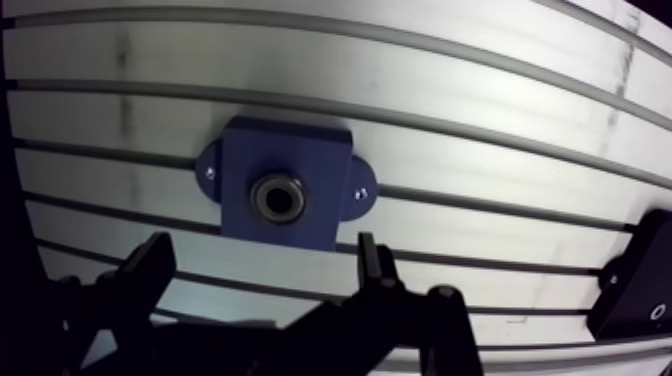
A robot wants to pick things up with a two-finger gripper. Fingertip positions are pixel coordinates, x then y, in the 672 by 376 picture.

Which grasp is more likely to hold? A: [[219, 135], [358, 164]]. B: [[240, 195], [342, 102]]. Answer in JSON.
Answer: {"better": "A", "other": "finger_hits_object"}

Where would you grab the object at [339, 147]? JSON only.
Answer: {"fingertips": [[216, 171], [355, 191]]}

